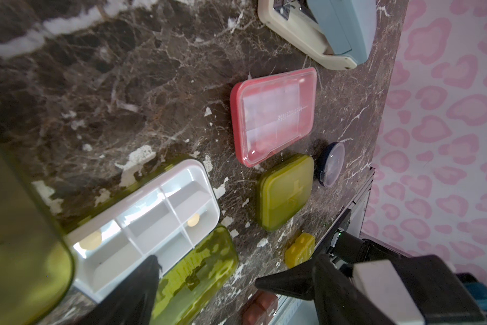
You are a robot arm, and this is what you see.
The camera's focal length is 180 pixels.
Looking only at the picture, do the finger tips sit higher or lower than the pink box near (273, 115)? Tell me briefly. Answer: In the picture, the finger tips appear lower than the pink box near (273, 115).
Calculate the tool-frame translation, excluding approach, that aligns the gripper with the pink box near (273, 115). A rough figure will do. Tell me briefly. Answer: Go 34 mm right and 50 mm up.
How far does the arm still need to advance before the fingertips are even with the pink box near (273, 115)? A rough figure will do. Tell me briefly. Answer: Estimated 96 mm.
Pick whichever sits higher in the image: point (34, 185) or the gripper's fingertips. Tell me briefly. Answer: Point (34, 185) is higher in the image.
